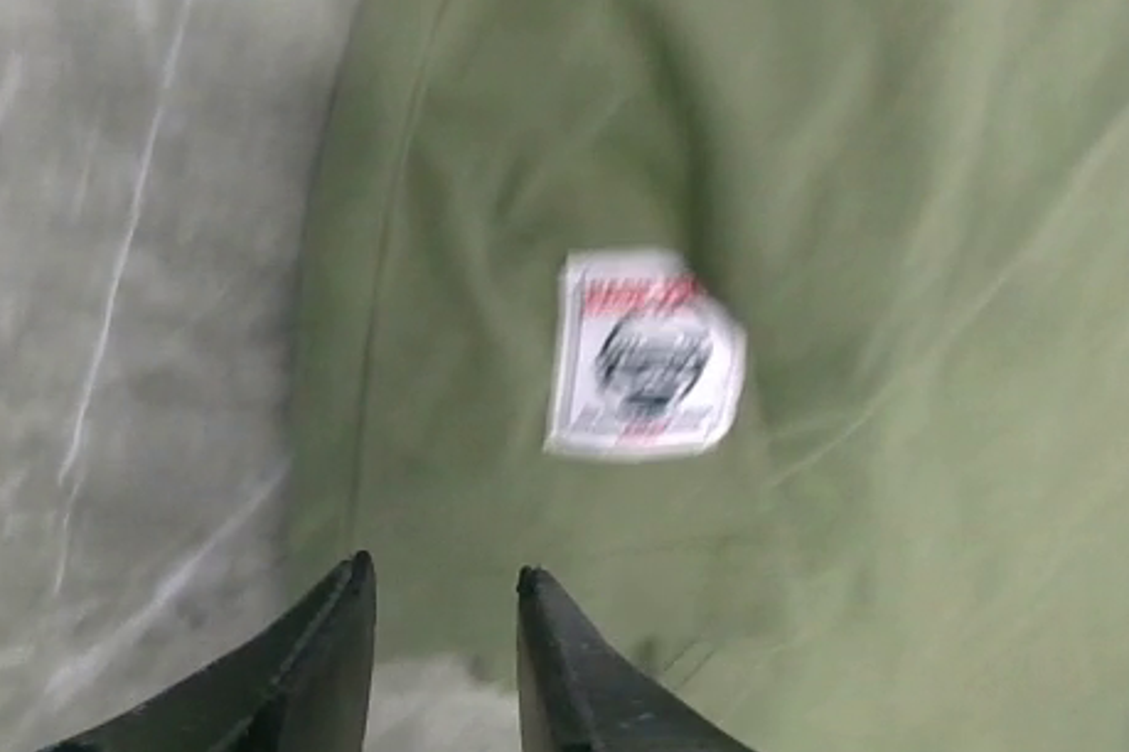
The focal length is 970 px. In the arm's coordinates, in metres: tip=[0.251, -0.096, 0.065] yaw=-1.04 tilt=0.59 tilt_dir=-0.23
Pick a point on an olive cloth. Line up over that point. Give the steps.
Olive cloth: at (938, 121)
Where the gripper would land: (339, 442)
Gap right in the picture ≈ 0.141 m
Gap up in the picture ≈ 0.058 m
Picture right, in the arm's axes = (cos(yaw), sin(yaw)) = (cos(-1.04), sin(-1.04)) = (0.506, -0.862)
Picture up, in the arm's axes = (-sin(yaw), cos(yaw)) = (0.862, 0.506)
Move = gap right * picture right + gap up * picture up = 0.141 * (0.506, -0.862) + 0.058 * (0.862, 0.506) = (0.121, -0.092) m
Target = tip + move = (0.251, -0.096) + (0.121, -0.092) = (0.372, -0.188) m
Length of the move = sqrt(0.121^2 + (-0.092)^2) = 0.152 m
Lined up before the move (within 0.02 m)? 0.152 >= 0.02, so no
